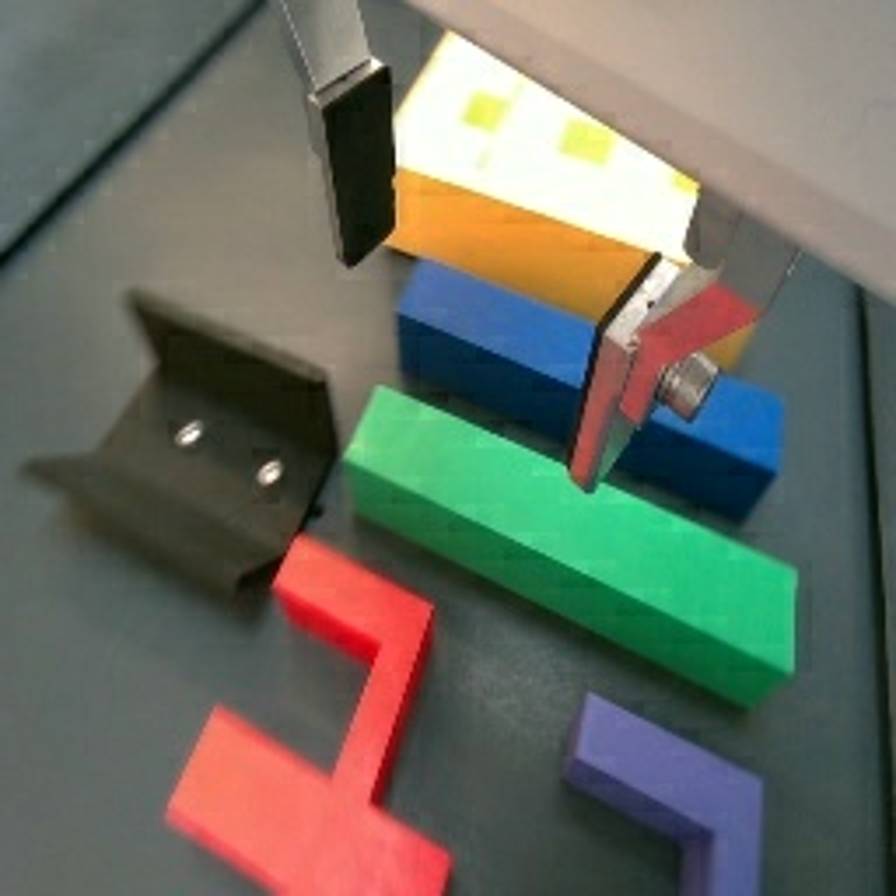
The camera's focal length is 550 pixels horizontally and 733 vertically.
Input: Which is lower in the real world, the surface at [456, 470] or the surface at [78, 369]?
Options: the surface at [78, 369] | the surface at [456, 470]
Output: the surface at [78, 369]
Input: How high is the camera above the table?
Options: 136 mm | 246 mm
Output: 246 mm
